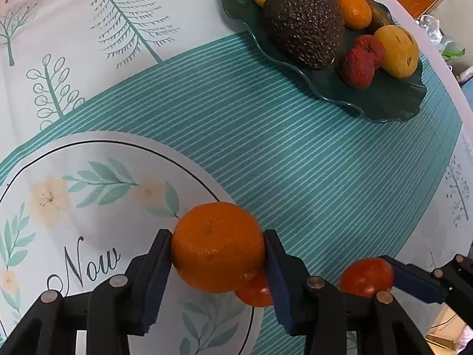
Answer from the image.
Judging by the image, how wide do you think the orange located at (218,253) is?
Approximately 1.7 in
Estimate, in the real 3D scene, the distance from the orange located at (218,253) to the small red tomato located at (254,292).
Approximately 1.5 in
